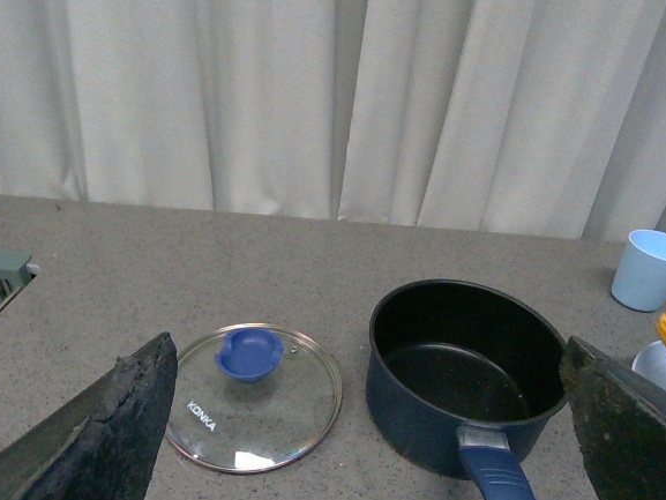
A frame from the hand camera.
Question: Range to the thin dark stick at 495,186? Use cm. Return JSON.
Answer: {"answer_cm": null}

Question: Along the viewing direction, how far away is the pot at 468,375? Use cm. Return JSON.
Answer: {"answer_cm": 46.1}

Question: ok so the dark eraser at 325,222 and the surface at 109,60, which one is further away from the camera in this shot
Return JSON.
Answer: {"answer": null}

